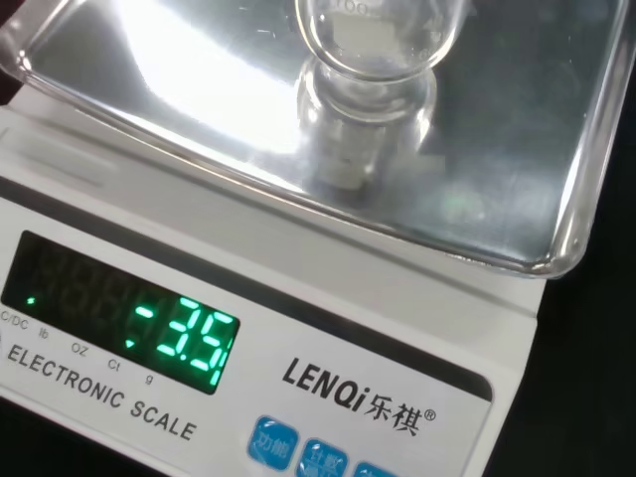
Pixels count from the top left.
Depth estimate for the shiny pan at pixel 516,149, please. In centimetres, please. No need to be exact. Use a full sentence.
The camera sees the shiny pan at pixel 516,149 at a depth of 19 cm.
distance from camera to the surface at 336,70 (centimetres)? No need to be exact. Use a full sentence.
Seen from the camera, the surface at 336,70 lies at a depth of 19 cm.
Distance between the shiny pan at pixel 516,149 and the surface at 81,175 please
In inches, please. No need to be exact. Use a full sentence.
Between the shiny pan at pixel 516,149 and the surface at 81,175, the distance is 5 in.
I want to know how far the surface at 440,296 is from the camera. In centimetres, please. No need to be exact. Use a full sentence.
Measured from the camera, the surface at 440,296 is 18 cm away.
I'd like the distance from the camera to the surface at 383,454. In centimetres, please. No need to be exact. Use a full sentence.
The surface at 383,454 has a depth from the camera of 18 cm.
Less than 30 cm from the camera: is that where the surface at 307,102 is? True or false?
true
